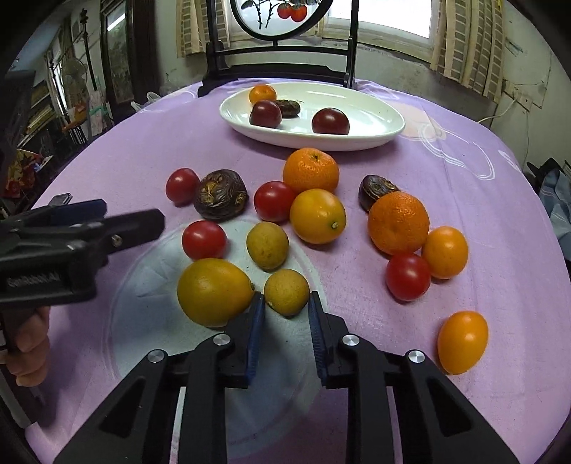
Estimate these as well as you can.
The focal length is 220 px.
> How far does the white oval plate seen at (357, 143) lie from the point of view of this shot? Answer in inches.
7.5in, roughly.
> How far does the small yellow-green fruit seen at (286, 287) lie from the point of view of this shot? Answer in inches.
4.4in, roughly.
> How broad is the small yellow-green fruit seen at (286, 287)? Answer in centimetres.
The small yellow-green fruit seen at (286, 287): about 2.5cm.
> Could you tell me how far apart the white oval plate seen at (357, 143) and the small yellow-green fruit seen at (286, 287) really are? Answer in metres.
Looks like 0.160m.
